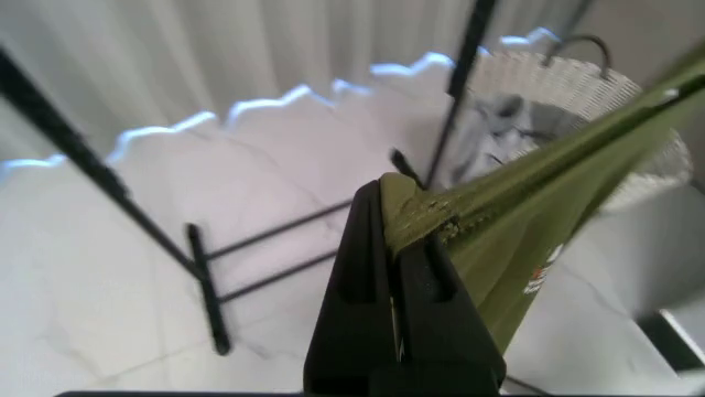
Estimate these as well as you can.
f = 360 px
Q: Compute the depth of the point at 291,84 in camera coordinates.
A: ~139.3 centimeters
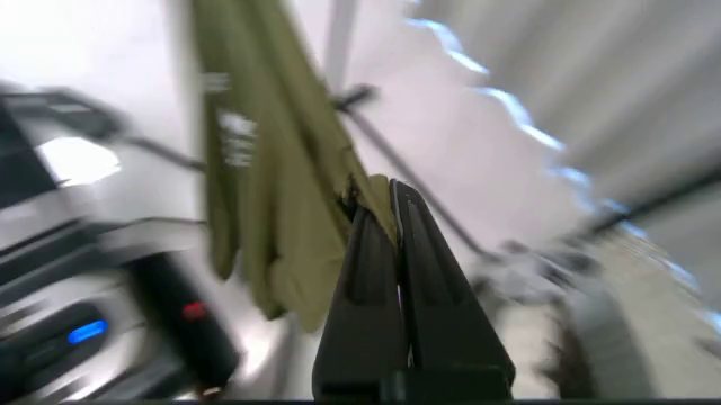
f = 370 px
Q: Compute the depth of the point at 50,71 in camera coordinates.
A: ~106.3 centimeters
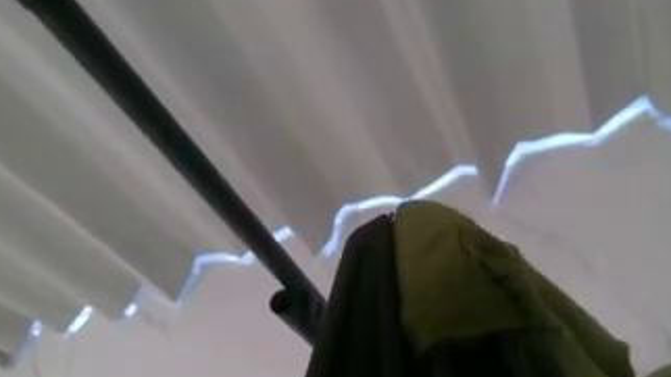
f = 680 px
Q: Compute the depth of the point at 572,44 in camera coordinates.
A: ~125.4 centimeters
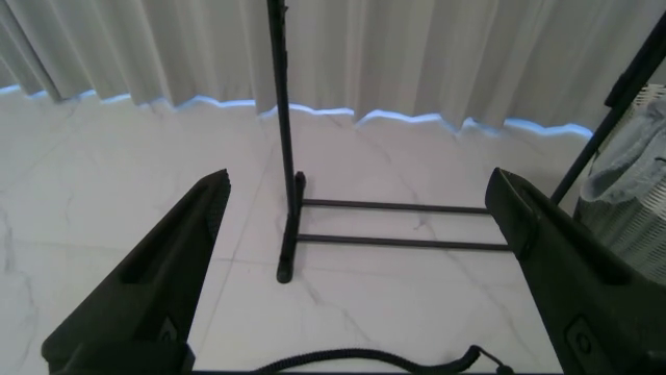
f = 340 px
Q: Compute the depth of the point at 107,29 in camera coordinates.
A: ~125.6 centimeters
